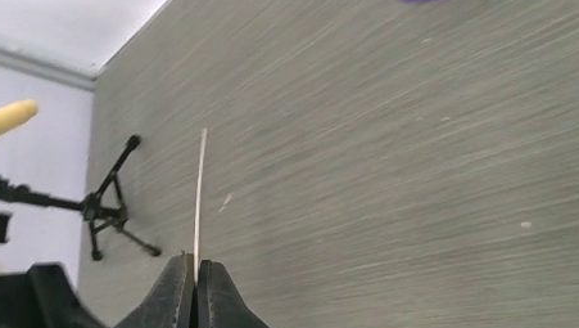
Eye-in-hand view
Q: Estimate the distance from the camera to the spot at pixel (568, 0).
Options: 0.18 meters | 0.10 meters | 0.35 meters
A: 0.35 meters
Q: Which of the spot at pixel (449, 261) and the spot at pixel (357, 242) is the camera farther from?
Options: the spot at pixel (449, 261) | the spot at pixel (357, 242)
A: the spot at pixel (357, 242)
Q: Could you check if the spot at pixel (446, 21) is closer to the camera than 0.7 meters?
Options: No | Yes
A: Yes
Q: Straight-line distance, the spot at pixel (117, 156) to the spot at pixel (446, 21)?
Options: 0.37 meters | 0.56 meters
A: 0.56 meters
Q: At what distance from the camera does the spot at pixel (380, 161) appear?
Options: 0.43 meters | 0.89 meters
A: 0.43 meters
Q: Estimate the real-world distance between the spot at pixel (107, 165) and the spot at pixel (380, 161).
Options: 0.55 meters | 0.80 meters
A: 0.55 meters
Q: If I'm looking through this camera, how far away is the spot at pixel (117, 156)?
Options: 1.80 meters | 0.82 meters | 3.96 meters
A: 0.82 meters
Q: Guess how far the spot at pixel (107, 165) is from the lens.
Options: 1.35 meters | 0.85 meters
A: 0.85 meters
